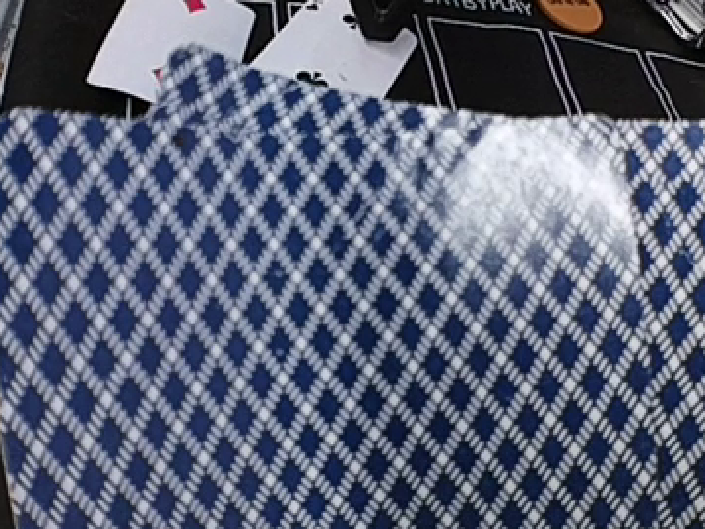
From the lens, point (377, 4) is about 28.6 centimeters away.
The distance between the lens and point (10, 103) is 23.3 centimeters.
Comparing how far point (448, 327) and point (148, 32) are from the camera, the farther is point (148, 32).
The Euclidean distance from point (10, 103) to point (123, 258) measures 22.6 centimeters.
